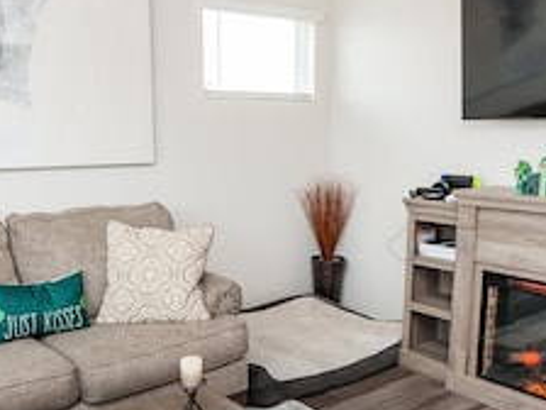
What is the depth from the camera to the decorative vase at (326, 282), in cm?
422.7
